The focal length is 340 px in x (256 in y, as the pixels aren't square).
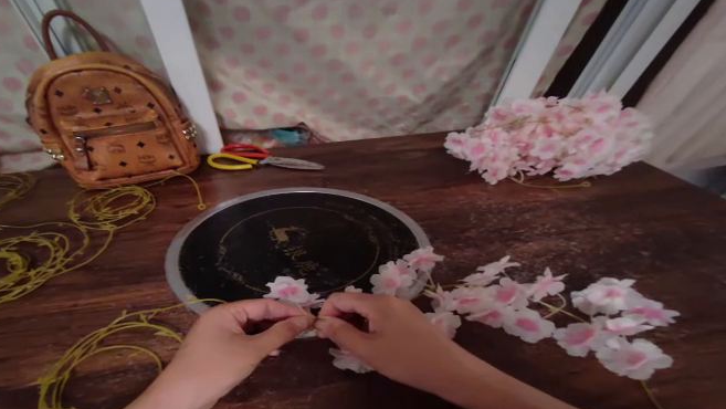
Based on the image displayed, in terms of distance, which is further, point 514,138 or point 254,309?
point 514,138

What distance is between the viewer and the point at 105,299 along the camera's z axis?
1.006ft

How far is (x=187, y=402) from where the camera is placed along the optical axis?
0.566 feet

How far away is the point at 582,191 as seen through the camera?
1.893ft

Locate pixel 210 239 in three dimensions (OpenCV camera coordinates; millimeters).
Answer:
(-194, 57, 411)

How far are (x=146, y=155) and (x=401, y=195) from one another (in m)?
0.377

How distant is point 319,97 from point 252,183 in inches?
13.16

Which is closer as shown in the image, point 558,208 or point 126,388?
point 126,388

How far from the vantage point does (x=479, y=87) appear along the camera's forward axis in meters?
0.870

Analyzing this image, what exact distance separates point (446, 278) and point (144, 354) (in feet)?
1.045

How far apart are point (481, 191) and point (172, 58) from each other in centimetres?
51.3

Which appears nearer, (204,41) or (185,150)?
(185,150)

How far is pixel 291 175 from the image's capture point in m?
0.571

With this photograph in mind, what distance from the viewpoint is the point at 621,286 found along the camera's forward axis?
0.339 m

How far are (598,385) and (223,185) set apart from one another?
0.536m

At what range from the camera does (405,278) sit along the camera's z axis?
33.9 cm

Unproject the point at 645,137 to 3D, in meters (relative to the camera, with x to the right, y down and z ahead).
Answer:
(0.390, -0.113, 0.603)

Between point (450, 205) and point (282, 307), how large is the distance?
1.082 ft

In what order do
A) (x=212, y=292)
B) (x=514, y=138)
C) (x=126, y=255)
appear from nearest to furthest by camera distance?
(x=212, y=292), (x=126, y=255), (x=514, y=138)

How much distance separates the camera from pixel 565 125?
22.39 inches

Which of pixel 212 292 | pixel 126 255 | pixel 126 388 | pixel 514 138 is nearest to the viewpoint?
pixel 126 388

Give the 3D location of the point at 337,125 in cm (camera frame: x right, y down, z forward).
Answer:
(-6.8, -22.9, 85.5)

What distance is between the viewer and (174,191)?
0.503 meters
